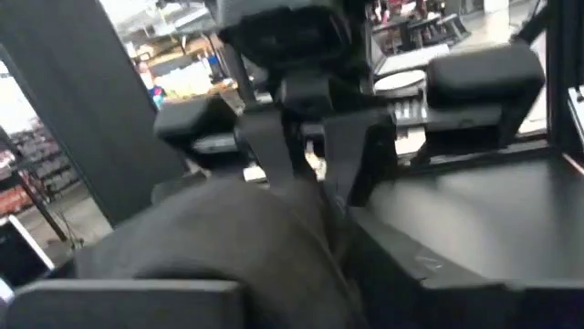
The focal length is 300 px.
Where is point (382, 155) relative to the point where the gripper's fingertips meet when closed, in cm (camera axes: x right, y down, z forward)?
(3.2, -2.5, 3.3)

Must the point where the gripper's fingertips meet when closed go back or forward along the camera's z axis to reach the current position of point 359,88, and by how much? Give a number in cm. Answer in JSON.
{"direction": "forward", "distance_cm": 4.3}

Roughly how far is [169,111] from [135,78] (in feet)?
5.837

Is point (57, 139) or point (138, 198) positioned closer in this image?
point (57, 139)

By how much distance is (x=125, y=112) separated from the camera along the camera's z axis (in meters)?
1.627

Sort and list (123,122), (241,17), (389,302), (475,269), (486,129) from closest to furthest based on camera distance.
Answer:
(389,302), (241,17), (486,129), (475,269), (123,122)

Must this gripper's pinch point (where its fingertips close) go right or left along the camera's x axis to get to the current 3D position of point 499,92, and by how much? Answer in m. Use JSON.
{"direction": "right", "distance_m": 0.070}

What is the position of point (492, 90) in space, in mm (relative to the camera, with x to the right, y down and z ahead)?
(77, -30, 114)

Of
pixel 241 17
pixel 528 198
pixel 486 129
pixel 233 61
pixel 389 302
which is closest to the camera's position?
pixel 389 302

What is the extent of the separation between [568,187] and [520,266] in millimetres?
178

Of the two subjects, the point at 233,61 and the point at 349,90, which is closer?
the point at 349,90

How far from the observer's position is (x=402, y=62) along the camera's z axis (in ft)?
3.700

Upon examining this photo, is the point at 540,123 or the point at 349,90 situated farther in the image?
the point at 540,123

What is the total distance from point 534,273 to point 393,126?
305 mm

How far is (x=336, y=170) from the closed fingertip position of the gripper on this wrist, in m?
0.035

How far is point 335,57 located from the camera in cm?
14.5

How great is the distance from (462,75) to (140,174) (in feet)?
6.011

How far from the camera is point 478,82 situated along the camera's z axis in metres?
0.114

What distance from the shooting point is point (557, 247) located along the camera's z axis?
332 millimetres

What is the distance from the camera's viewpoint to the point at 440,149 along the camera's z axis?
0.163 meters

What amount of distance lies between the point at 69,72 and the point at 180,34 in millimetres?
3400

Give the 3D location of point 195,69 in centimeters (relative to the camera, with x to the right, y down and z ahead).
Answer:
(-105.4, -103.6, 314.1)

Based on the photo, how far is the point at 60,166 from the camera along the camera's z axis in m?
4.067

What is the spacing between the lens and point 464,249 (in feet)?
1.205

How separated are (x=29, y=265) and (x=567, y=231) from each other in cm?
152.6

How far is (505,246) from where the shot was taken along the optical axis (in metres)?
0.352

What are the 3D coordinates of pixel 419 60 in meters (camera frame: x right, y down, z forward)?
(0.464, -0.396, 1.094)
